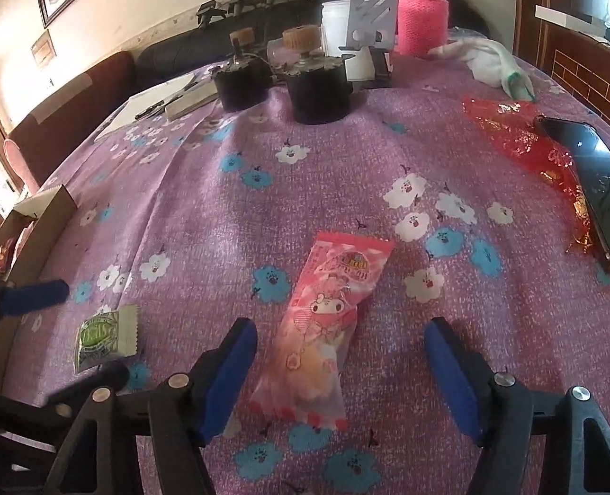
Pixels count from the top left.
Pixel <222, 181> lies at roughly 0.21m from the camera.
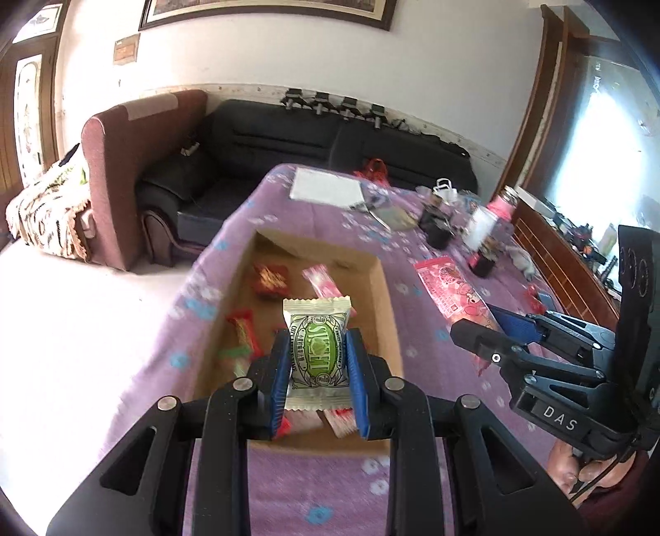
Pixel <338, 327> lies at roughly 0.12m from the camera.
